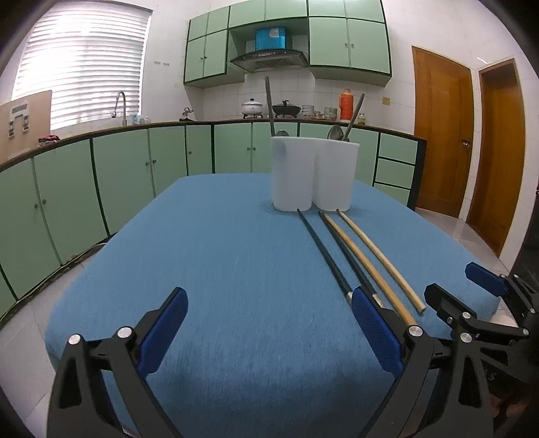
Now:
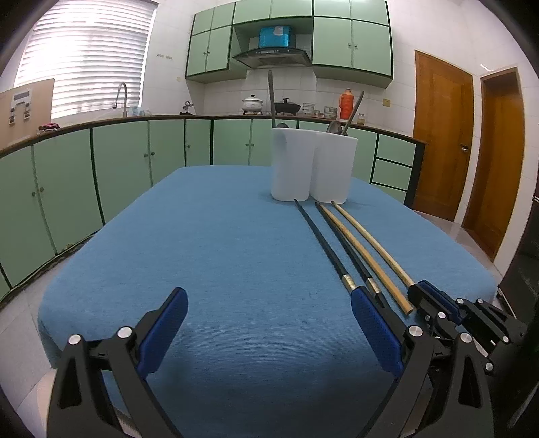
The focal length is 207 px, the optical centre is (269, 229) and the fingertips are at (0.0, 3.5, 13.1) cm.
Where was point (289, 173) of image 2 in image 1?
[290, 182]
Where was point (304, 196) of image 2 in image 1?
[307, 206]
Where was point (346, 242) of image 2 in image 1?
[350, 254]
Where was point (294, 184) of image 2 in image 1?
[296, 193]
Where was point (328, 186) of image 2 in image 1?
[331, 194]
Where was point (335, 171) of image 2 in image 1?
[337, 178]
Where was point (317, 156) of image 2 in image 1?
[318, 164]
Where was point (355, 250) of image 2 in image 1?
[359, 263]
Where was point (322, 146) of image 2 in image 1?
[323, 154]
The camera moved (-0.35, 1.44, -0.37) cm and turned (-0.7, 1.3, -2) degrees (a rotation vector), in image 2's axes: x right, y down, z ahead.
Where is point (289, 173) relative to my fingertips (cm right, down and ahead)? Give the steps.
Match in image 1: (290, 182)
Lens distortion: small
Corrected for the turn = (290, 182) rotated by (0.7, -1.3, 2) degrees = (287, 180)
Shift in y = 180 − 173 = 7 px, too small to triangulate
Depth by eye ≈ 32.6 cm
Right of the camera ≈ 3.3 cm
Down from the camera ≈ -9.1 cm
Offset = (right, down, depth) − fingertips = (3.3, -9.1, 32.6) − (0.0, 3.5, 13.1) = (3.3, -12.6, 19.5) cm
Between the fingers? no
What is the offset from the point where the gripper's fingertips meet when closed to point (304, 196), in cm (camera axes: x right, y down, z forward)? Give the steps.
Match in image 1: (307, 206)
Lens distortion: small
Corrected for the turn = (307, 206) rotated by (0.7, -1.3, 2) degrees = (303, 205)
Shift in y = 205 − 196 = 9 px, too small to triangulate
Depth by eye ≈ 35.2 cm
Right of the camera = (x − centre x) × depth / focal length = (304 − 269) × 35.2 / 207 = 6.0 cm
Down from the camera = (y − centre y) × depth / focal length = (196 − 229) × 35.2 / 207 = -5.6 cm
Offset = (right, down, depth) − fingertips = (6.0, -5.6, 35.2) − (0.0, 3.5, 13.1) = (6.0, -9.1, 22.1) cm
Between the fingers? no
